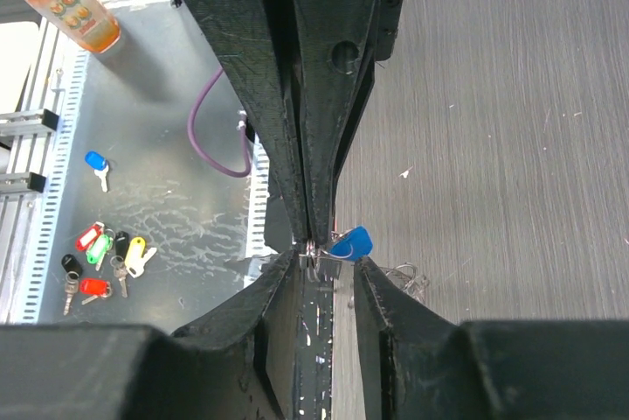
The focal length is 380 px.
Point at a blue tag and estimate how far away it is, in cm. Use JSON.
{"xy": [354, 245], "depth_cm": 17.4}
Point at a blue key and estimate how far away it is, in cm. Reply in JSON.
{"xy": [93, 159], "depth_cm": 62.2}
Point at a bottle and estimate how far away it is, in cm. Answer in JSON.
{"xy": [83, 19], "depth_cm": 61.3}
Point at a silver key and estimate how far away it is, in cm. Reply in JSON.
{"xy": [71, 279], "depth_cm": 58.2}
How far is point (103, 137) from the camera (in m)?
0.639
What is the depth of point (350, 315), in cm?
50.1
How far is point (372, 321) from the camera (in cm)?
8.6
